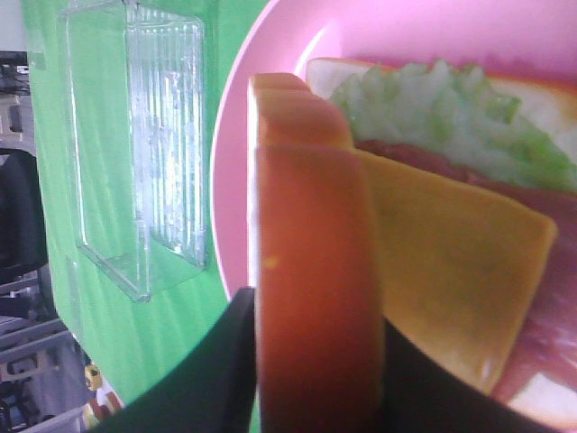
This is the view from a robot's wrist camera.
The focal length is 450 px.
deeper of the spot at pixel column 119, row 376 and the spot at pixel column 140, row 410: spot at pixel column 119, row 376
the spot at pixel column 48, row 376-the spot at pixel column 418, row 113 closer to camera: spot at pixel column 418, row 113
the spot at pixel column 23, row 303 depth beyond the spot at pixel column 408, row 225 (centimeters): 364
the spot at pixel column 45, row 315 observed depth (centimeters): 386
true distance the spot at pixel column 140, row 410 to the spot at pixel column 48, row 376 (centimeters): 478
